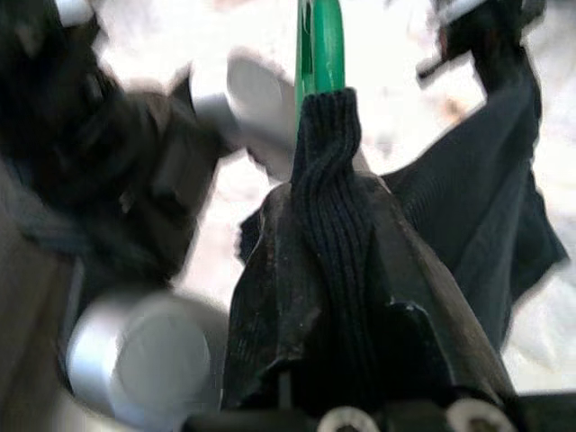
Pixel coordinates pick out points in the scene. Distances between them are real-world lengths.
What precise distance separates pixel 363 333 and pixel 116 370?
0.726ft

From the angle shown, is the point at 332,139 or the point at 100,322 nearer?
the point at 332,139

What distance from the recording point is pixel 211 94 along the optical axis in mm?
323

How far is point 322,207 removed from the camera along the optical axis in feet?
0.21

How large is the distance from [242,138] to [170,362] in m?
0.20

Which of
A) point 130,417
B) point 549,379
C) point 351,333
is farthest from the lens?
point 549,379

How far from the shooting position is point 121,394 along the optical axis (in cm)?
22.6

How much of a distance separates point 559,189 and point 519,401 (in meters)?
1.03

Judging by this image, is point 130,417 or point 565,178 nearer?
point 130,417

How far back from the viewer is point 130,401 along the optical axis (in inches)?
8.90

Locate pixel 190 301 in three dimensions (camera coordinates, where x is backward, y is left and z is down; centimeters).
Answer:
(-25.7, 7.0, 6.5)

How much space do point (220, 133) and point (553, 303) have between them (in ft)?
2.72

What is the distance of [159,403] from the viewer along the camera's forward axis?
0.23 metres

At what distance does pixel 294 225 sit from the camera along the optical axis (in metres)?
0.07

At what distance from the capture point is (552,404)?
0.06 metres

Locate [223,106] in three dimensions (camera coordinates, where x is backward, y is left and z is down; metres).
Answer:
(-0.322, 0.058, -0.092)

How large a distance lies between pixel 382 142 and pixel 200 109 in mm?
697

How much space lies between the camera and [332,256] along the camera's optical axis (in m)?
0.06

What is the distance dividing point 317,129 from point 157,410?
230 millimetres

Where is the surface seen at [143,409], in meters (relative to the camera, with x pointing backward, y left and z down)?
(-0.226, 0.091, 0.125)

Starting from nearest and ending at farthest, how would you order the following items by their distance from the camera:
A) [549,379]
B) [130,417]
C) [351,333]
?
[351,333]
[130,417]
[549,379]

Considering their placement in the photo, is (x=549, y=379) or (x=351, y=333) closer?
(x=351, y=333)

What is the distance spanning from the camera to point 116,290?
0.27m
